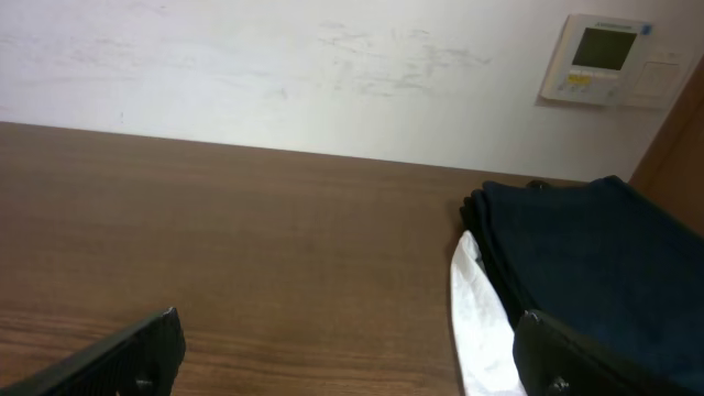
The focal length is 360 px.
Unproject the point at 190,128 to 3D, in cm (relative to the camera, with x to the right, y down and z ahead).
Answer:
(-26.8, -11.6, 60.4)

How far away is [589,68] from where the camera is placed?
0.548 meters

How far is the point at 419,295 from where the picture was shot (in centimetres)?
35.0

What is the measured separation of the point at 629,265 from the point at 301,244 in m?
0.354

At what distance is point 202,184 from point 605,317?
0.482 m

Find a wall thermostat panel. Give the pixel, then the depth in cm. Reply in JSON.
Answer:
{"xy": [604, 61], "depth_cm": 54.2}

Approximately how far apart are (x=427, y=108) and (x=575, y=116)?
0.253 metres

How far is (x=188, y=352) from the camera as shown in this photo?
0.884 ft

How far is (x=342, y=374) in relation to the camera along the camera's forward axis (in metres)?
0.269

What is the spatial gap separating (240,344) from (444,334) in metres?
0.173

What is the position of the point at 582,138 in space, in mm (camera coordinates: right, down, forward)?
(407, -102, 616)

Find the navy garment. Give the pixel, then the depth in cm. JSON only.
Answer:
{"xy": [595, 253], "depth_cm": 39.4}

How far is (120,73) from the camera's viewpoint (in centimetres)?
55.9

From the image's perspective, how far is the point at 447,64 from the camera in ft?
1.820

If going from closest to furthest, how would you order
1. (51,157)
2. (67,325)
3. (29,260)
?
(67,325)
(29,260)
(51,157)

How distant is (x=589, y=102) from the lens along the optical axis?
1.893 feet

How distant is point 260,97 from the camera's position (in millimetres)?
579

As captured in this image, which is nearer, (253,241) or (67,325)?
(67,325)

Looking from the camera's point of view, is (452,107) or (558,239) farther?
(452,107)
